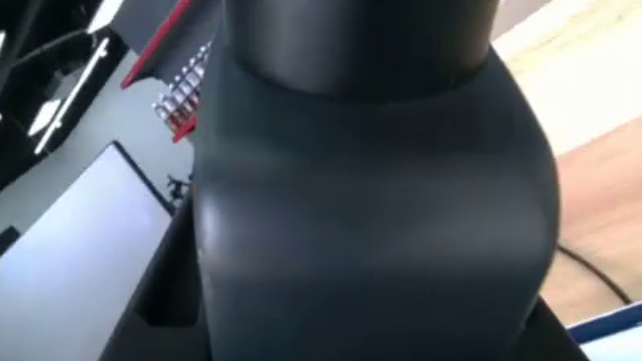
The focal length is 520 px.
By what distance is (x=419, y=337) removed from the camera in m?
0.06

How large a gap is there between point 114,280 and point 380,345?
82.6 cm

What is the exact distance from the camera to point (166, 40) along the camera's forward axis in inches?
93.54

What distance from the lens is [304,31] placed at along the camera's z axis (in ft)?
0.19

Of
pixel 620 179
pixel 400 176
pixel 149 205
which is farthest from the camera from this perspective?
pixel 149 205

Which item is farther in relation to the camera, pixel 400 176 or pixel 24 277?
pixel 24 277

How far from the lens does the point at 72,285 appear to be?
0.82 meters

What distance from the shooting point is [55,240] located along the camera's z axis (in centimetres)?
78.6

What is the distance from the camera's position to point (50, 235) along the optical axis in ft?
2.57

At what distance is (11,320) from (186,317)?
37.18 inches

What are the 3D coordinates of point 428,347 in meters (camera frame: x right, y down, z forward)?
(0.013, 0.020, 0.064)

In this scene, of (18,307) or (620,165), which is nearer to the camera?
(620,165)

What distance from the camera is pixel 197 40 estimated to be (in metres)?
2.35

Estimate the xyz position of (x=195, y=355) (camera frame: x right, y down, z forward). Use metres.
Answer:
(-0.018, 0.026, 0.075)

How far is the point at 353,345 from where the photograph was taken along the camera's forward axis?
6.3 centimetres

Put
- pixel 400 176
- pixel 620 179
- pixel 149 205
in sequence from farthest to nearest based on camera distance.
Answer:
pixel 149 205 → pixel 620 179 → pixel 400 176

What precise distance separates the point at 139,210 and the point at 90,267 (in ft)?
0.48

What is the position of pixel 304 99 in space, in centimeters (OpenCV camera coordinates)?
(-0.2, -0.9, 6.0)

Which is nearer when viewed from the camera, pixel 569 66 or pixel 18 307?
pixel 569 66

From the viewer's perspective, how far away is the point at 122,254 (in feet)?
2.57

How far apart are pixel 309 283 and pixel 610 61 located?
58.1 centimetres

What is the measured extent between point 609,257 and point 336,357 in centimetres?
45.9

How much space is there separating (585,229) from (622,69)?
0.17 m
